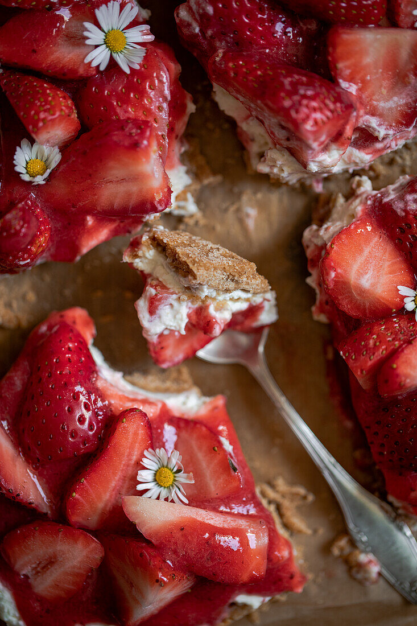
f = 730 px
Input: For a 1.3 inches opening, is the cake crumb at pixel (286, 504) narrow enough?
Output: yes
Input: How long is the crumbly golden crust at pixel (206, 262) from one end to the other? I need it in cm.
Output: 3.9 centimeters
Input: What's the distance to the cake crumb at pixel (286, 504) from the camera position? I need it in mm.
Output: 234 millimeters
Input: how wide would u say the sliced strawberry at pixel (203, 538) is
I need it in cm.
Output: 1.7 centimeters
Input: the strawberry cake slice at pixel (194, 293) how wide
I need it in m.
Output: 0.048 meters
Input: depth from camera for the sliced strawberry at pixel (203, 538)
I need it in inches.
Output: 7.9 inches
